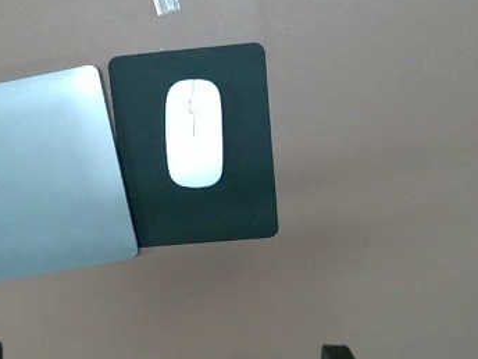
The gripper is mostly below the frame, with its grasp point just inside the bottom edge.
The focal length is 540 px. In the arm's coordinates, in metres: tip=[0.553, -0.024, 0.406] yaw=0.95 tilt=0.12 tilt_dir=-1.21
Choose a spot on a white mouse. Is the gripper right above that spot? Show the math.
White mouse: pixel (195, 132)
Spot straight below the gripper: (212, 141)
Offset right in the picture ≈ -0.018 m
Offset up in the picture ≈ 0.009 m
Picture right, in the arm's axes = (cos(yaw), sin(yaw)) = (cos(0.95), sin(0.95)) = (0.582, 0.813)
Picture up, in the arm's axes = (-sin(yaw), cos(yaw)) = (-0.813, 0.582)
Move = offset right × picture right + offset up × picture up = -0.018 × (0.582, 0.813) + 0.009 × (-0.813, 0.582) = (-0.018, -0.009) m
Goal = tip + move = (0.553, -0.024) + (-0.018, -0.009) = (0.535, -0.033) m
Distance to move = √((-0.018)² + (-0.009)²) = 0.02012 m
Lined up (within 0.02 m)? 0.02012 ≥ 0.02, so no
